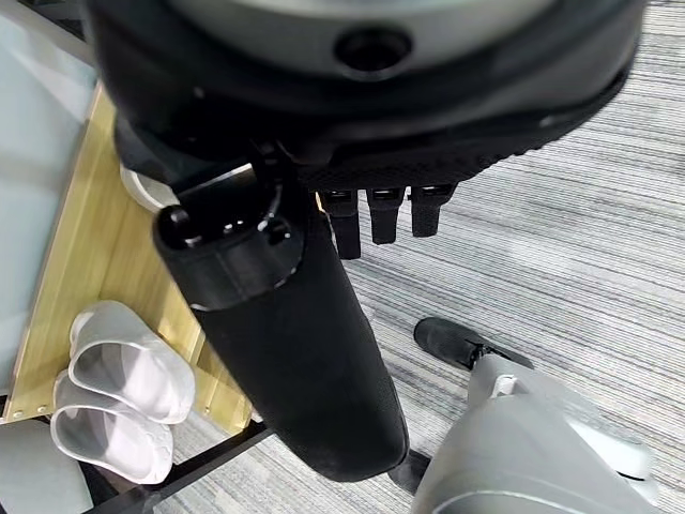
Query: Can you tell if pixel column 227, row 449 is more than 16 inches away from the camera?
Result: yes
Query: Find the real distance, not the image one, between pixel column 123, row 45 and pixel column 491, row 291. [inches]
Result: 23.0 inches
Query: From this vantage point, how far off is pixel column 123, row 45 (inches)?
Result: 1.7 inches
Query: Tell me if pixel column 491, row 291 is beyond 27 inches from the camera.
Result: no
